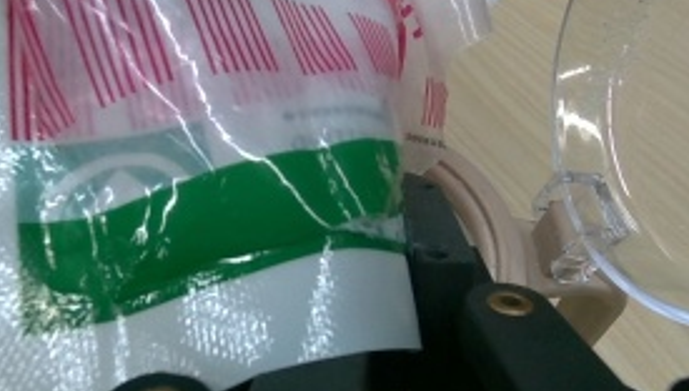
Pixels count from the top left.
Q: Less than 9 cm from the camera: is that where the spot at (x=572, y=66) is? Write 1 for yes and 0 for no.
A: 0
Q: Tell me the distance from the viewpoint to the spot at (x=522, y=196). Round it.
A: roughly 25 cm
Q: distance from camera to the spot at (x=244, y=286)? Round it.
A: roughly 7 cm
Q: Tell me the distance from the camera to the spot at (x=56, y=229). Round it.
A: roughly 7 cm
